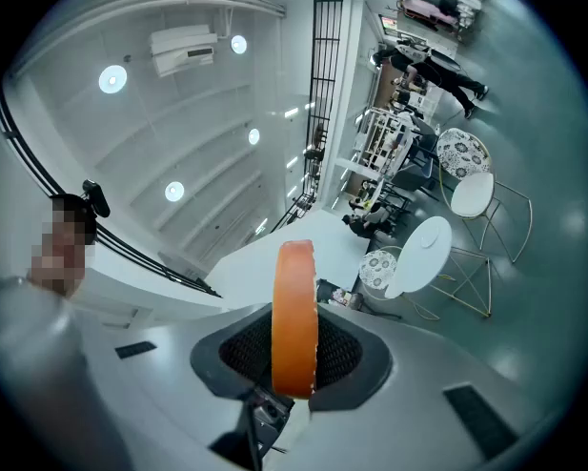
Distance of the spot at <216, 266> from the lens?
about 11.9 ft
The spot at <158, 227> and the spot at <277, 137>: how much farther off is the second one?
about 4.7 ft
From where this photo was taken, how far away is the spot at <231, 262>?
about 12.1 ft
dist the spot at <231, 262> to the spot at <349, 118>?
about 18.8 ft
